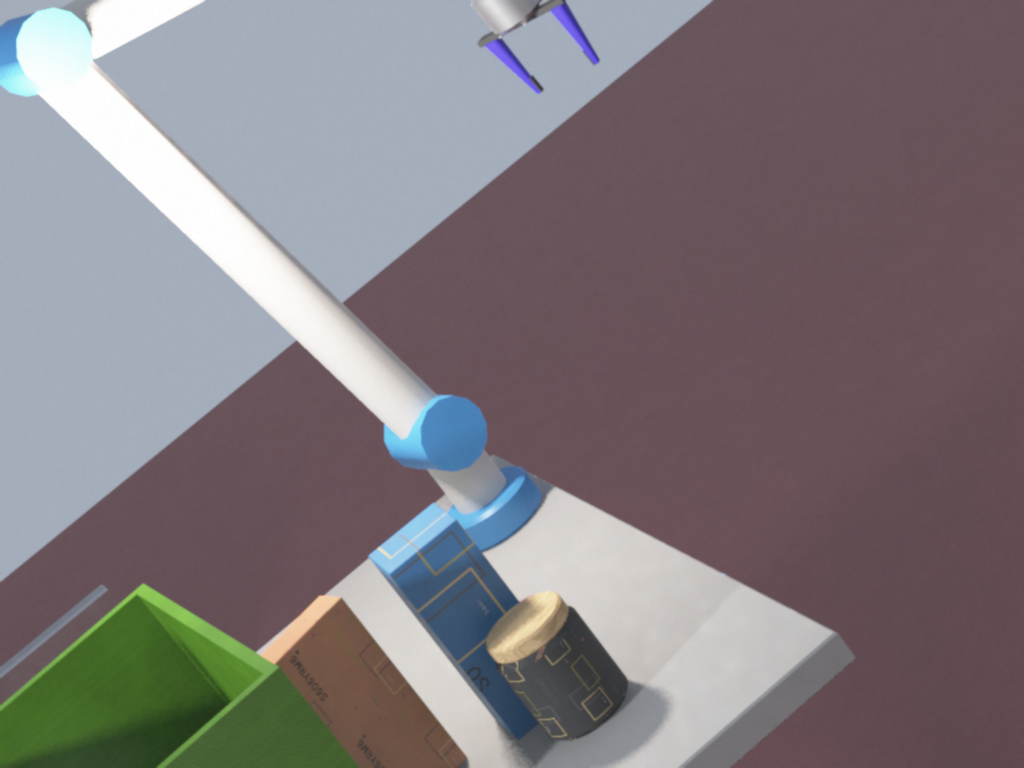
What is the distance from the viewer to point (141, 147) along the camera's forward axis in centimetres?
282.8

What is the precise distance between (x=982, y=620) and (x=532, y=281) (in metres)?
2.48

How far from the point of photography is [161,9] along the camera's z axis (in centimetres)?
284.1

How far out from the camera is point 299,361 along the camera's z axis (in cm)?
712.1

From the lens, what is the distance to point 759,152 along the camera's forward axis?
20.885ft

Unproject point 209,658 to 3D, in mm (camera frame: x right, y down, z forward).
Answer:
(-259, 235, 2686)

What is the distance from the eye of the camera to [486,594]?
8.485ft

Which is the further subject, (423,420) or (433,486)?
(433,486)

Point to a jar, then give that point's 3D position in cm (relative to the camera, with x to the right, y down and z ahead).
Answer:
[557, 666], at (3.7, 22.7, 251.8)

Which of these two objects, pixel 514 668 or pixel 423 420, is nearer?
pixel 514 668

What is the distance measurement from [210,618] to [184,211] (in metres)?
3.29

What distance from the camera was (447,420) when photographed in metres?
2.96

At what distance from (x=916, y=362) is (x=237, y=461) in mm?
2155

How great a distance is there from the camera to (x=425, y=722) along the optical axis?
262.9 centimetres

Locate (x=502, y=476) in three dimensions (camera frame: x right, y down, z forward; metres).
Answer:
(-0.009, 0.089, 3.019)

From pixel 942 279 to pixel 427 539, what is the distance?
2.82 meters

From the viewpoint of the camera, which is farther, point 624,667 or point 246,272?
point 246,272

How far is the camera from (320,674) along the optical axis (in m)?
2.58
